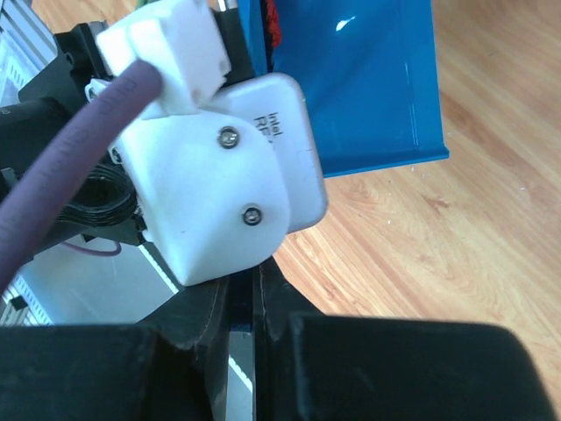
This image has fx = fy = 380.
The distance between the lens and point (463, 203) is 33.9 cm.
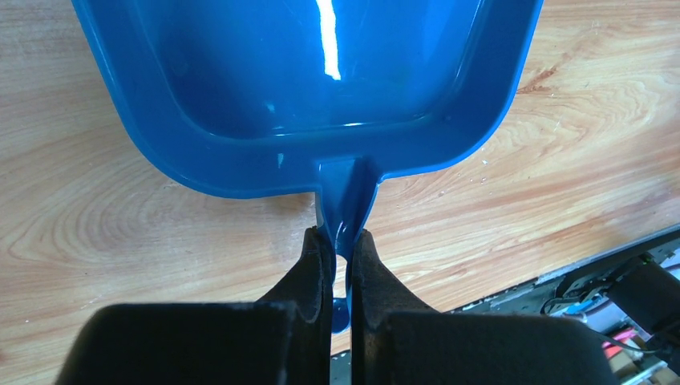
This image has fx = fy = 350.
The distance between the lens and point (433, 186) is 17.8 cm.
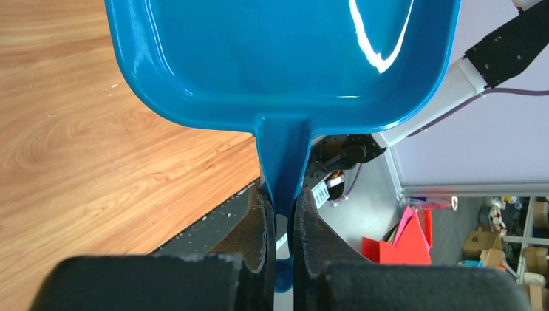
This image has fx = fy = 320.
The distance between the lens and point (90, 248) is 37.7 cm.
